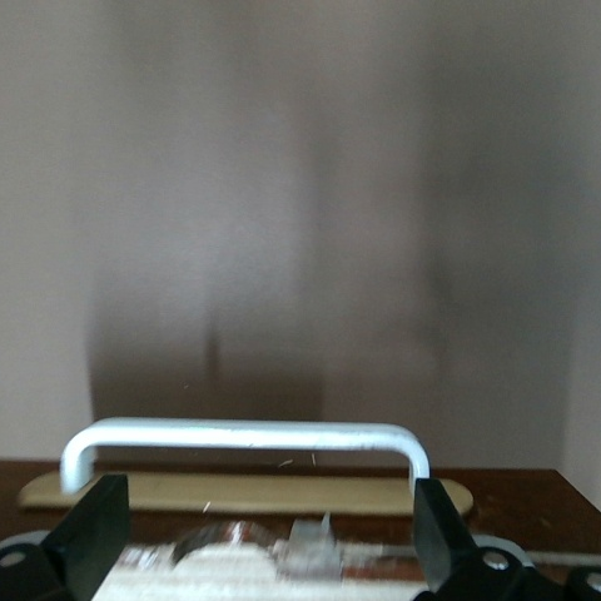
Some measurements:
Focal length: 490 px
The side-to-side move that centers the gripper on the handle @ [242, 442] is 2 cm to the left.
Moving straight along its axis, the tool tip reaches the level of the handle @ [242, 442] after 6 cm.
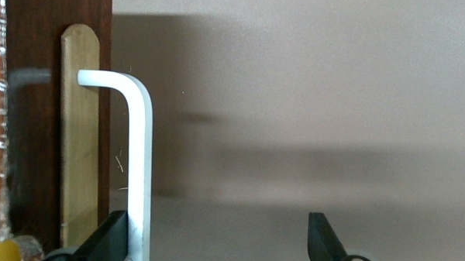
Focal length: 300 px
The side-to-side move that centers the gripper on the block @ [3, 258] is 9 cm to the left.
